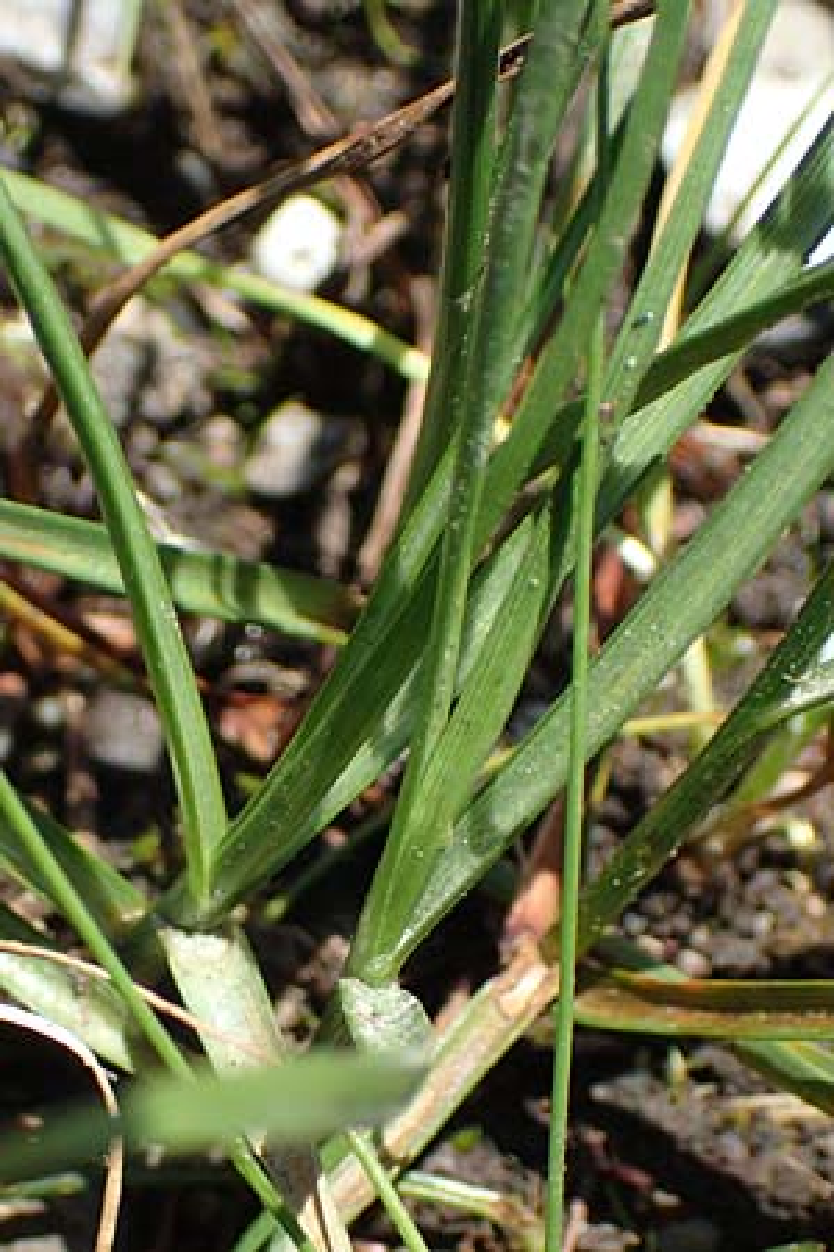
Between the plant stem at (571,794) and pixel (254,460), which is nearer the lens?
The plant stem at (571,794)
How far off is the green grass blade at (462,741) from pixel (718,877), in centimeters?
7.1 centimeters
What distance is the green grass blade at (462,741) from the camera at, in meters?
0.190 meters
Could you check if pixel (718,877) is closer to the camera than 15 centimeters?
No
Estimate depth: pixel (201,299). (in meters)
0.285 meters
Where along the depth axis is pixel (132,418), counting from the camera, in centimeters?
27.5 centimeters
